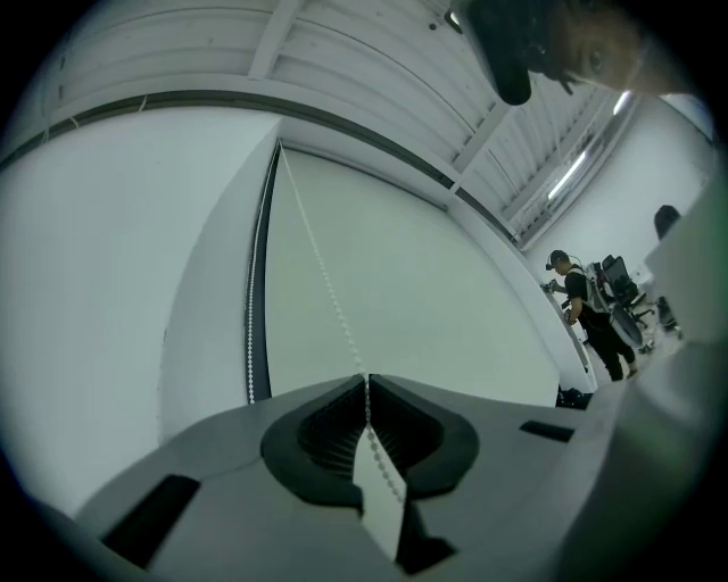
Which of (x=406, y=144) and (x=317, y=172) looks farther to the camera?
(x=406, y=144)

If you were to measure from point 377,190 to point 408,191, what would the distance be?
19.43 inches

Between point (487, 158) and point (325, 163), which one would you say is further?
point (487, 158)

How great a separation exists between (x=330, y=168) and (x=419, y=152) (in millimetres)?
760

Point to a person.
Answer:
(586,314)

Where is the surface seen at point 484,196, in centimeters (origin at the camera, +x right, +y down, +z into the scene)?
(151.3, -119.8, 171.2)

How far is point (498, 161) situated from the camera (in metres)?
1.36

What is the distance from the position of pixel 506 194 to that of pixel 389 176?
2.09 m

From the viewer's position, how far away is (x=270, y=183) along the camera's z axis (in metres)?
0.44

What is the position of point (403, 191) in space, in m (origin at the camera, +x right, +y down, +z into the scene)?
(0.276, -0.688, 1.059)

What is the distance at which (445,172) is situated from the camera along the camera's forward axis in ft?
3.92

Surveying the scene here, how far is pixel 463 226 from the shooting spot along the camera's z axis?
4.231ft

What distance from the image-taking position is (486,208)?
67.90 inches

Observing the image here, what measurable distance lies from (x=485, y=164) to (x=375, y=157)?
4.764 feet

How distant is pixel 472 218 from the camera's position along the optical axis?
4.037 ft

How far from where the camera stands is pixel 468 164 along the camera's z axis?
1218 mm

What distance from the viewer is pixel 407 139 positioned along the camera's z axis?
3.029 ft

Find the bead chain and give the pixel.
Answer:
(324,274)

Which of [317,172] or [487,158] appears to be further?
[487,158]
